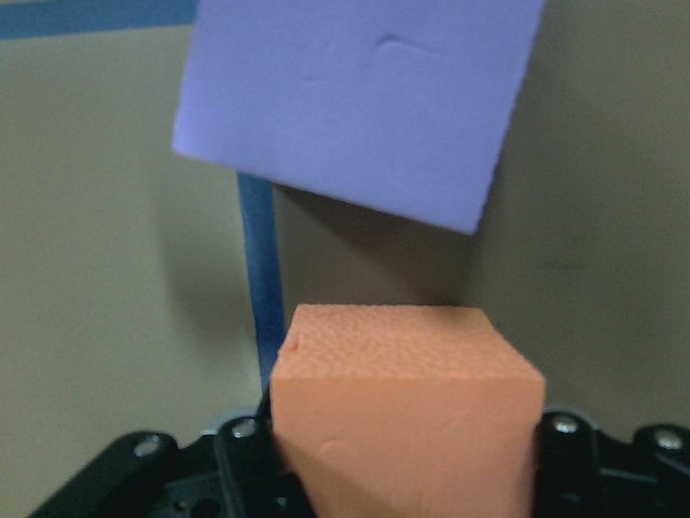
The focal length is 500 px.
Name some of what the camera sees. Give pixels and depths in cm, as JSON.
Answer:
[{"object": "orange block", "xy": [404, 410], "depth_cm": 10.4}, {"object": "purple block", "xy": [356, 103], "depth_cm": 9.2}]

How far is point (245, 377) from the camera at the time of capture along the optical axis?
0.170 m

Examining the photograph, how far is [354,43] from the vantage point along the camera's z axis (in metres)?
0.090

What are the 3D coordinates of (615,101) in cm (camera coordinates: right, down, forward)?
(8.0, -4.8, 15.5)

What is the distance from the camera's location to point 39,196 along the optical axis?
0.523 feet

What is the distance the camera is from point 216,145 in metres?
0.093

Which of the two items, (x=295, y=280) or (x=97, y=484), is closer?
(x=97, y=484)

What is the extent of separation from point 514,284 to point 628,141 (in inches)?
2.21

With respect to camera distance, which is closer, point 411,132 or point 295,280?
point 411,132

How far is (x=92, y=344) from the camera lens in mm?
168

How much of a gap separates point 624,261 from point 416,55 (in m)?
0.112

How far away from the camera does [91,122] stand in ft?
0.510

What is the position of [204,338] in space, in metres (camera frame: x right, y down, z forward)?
(-0.050, 0.027, 0.168)

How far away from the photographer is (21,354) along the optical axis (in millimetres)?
168

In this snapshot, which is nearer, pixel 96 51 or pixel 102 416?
pixel 96 51

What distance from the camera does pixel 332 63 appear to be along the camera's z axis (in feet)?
0.298

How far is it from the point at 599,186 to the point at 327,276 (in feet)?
0.299

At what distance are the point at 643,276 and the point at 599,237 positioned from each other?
0.065ft
